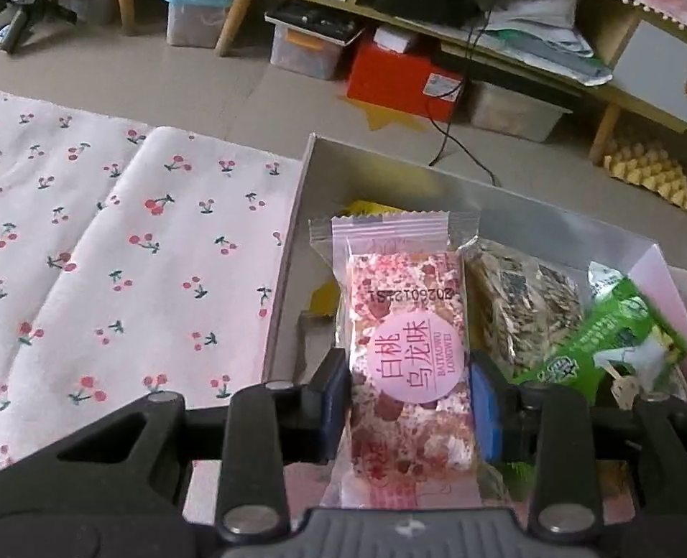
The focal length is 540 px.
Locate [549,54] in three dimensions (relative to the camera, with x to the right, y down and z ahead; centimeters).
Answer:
(39.1, -43.3, 91.1)

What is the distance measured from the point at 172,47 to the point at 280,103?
30.0cm

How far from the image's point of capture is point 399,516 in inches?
2.46

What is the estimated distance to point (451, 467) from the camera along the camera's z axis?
13.1 centimetres

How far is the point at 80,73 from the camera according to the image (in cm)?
90.6

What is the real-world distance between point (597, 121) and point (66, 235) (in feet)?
4.014

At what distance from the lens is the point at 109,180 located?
0.297m

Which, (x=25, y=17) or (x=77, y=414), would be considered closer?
(x=77, y=414)

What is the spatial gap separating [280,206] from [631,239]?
0.779 ft

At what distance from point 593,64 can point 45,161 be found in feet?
3.230

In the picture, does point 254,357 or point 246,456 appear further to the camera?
point 254,357

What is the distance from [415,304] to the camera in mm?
151

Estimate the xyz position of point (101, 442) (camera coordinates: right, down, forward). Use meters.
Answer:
(-0.042, 0.029, 0.083)

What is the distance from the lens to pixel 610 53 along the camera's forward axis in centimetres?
92.0

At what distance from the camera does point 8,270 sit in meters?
0.238

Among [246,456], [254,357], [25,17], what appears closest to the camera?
[246,456]

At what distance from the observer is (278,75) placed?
104.9 cm

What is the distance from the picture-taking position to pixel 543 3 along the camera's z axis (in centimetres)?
90.8

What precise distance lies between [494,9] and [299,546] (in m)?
1.068

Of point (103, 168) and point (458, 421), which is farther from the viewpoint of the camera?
point (103, 168)

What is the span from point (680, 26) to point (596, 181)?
0.408m

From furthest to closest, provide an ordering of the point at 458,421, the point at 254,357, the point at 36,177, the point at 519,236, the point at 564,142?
the point at 564,142
the point at 519,236
the point at 36,177
the point at 254,357
the point at 458,421

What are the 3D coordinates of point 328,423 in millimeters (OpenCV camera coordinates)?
(-3, 30, 107)
